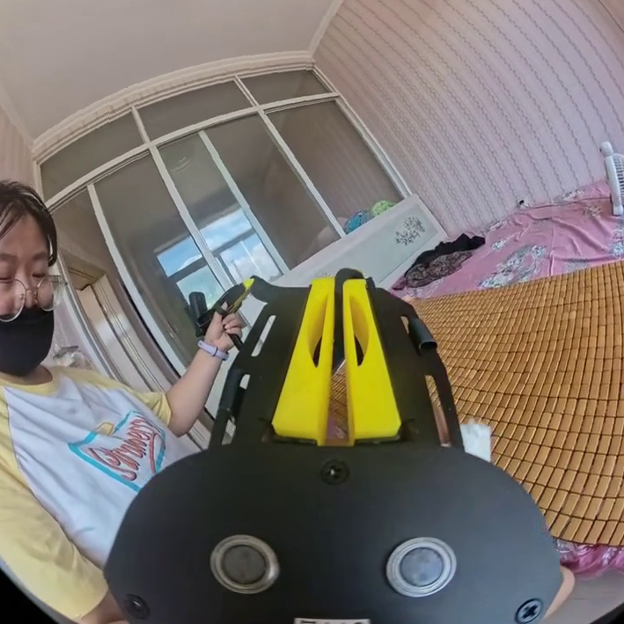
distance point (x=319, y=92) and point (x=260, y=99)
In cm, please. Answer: 68.0cm.
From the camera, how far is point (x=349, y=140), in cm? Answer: 203.7cm.
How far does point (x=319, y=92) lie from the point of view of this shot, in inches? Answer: 75.2in.
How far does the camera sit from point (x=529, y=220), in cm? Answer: 110.9cm.
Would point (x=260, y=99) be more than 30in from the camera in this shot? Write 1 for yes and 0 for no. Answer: 1
